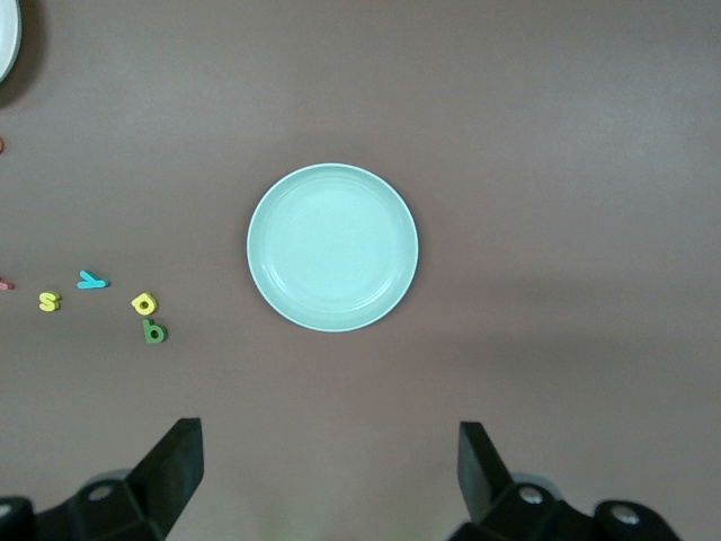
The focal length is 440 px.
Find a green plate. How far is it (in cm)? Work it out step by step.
Pixel: (334, 249)
Edges: (247, 247), (418, 247)
Size in the image = 418 − 247 = 171 px
Actual size ≈ 19.9 cm
Distance from the camera = focal length × actual size / size in the image = 440 × 19.9 / 171 = 51.2 cm
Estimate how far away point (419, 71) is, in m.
0.485
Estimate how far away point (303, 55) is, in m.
0.482
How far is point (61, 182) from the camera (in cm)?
51.5
